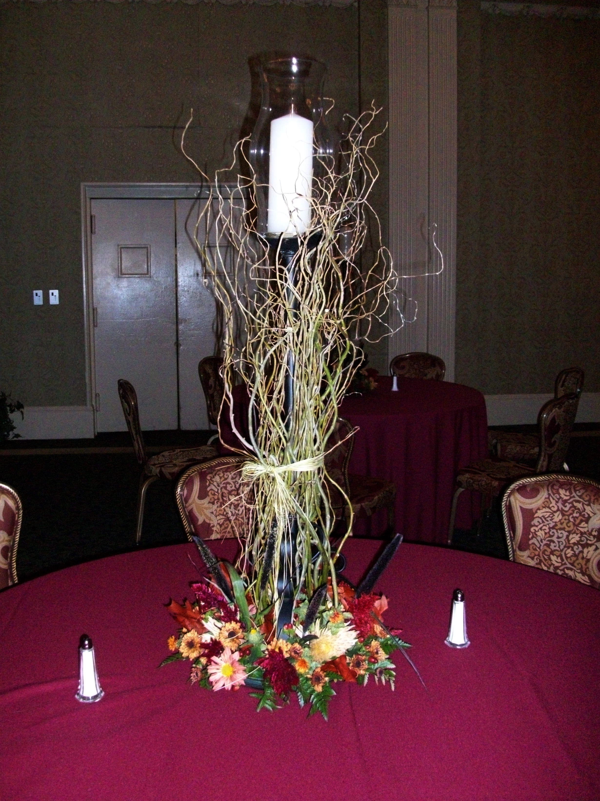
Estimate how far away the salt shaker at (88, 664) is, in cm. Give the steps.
Edges: (88, 635), (83, 702)
True size ≈ 11.2 cm
Size in the image = √((88 - 83)² + (702 - 635)²) = 67 px
Focal length ≈ 790 px
Depth = focal length × true size / size in the image = 790 × 11.2 / 67 = 132.1 cm
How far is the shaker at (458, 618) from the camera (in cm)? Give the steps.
Edges: (457, 588), (457, 648)
True size ≈ 11.5 cm
Size in the image = 648 - 588 = 60 px
Depth = focal length × true size / size in the image = 790 × 11.5 / 60 = 151.4 cm
